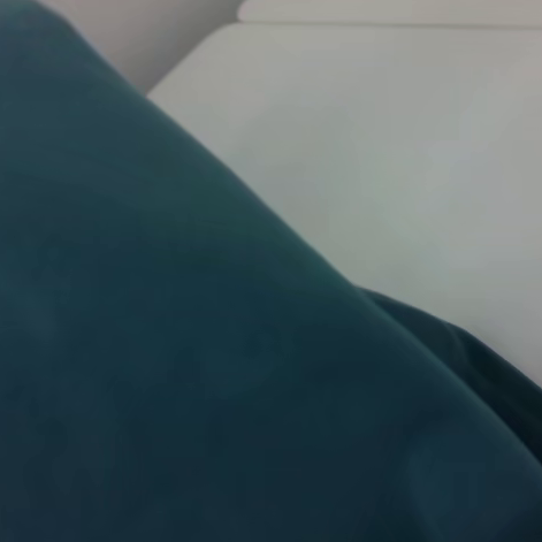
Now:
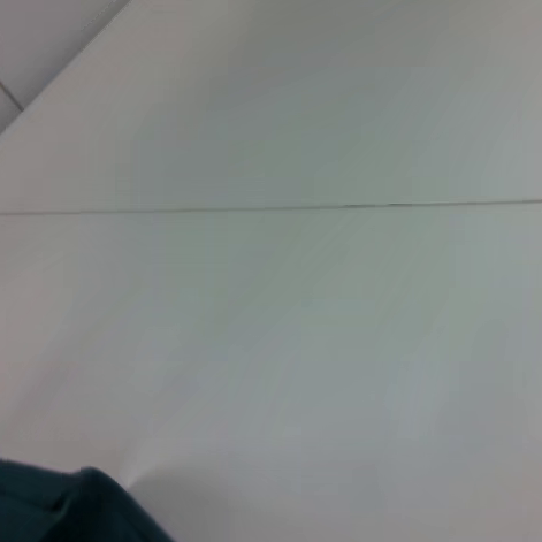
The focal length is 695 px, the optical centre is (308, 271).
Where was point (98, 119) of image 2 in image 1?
out of view
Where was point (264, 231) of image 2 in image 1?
out of view
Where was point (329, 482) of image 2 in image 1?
out of view
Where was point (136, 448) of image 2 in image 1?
out of view
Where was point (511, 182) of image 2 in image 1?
out of view
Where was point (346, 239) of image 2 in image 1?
out of view
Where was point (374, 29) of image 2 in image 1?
out of view
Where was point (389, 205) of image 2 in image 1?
out of view
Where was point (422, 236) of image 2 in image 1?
out of view
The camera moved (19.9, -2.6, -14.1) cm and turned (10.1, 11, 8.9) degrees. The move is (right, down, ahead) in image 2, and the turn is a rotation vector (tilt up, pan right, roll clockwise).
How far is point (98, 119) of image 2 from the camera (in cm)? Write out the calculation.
Match in image 1: out of view, so can't triangulate
Depth by eye ≈ 75.0 cm
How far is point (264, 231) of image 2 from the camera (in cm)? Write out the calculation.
Match in image 1: out of view, so can't triangulate
Depth by eye ≈ 46.6 cm
